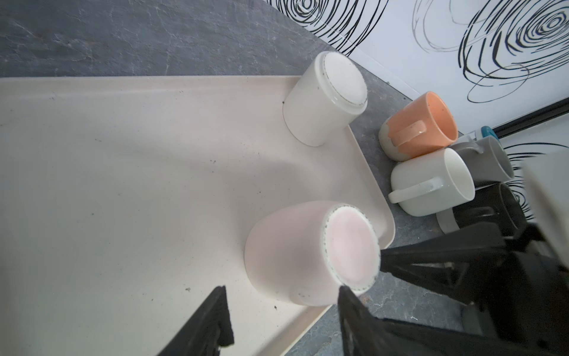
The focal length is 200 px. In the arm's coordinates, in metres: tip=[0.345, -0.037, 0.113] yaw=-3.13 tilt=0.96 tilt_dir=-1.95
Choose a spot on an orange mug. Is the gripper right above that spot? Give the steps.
Orange mug: pixel (419, 130)
Where the gripper would land: (223, 284)
Error right in the image ≈ 0.248 m
Error up in the image ≈ 0.188 m
Image right, in the arm's axes = (cos(yaw), sin(yaw)) = (cos(-3.13), sin(-3.13)) = (-1.000, -0.012)
Image up, in the arm's axes = (-sin(yaw), cos(yaw)) = (0.012, -1.000)
Move = error right · image right + error up · image up = 0.248 · (-1.000, -0.012) + 0.188 · (0.012, -1.000) = (-0.246, -0.191) m
Target = tip + move = (0.345, -0.037) + (-0.246, -0.191) = (0.099, -0.228) m
Length of the move = √((-0.246)² + (-0.191)²) = 0.311 m
Lined up (within 0.02 m)? 0.311 ≥ 0.02, so no
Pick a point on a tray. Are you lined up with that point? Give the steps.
Tray: pixel (147, 167)
Where the gripper would land: (223, 284)
Error right in the image ≈ -0.078 m
Error up in the image ≈ 0.091 m
Image right, in the arm's axes = (cos(yaw), sin(yaw)) = (cos(-3.13), sin(-3.13)) = (-1.000, -0.012)
Image up, in the arm's axes = (-sin(yaw), cos(yaw)) = (0.012, -1.000)
Move = error right · image right + error up · image up = -0.078 · (-1.000, -0.012) + 0.091 · (0.012, -1.000) = (0.079, -0.090) m
Target = tip + move = (0.345, -0.037) + (0.079, -0.090) = (0.424, -0.127) m
Length of the move = √(0.079² + (-0.090)²) = 0.120 m
Lined up (within 0.02 m)? 0.120 ≥ 0.02, so no
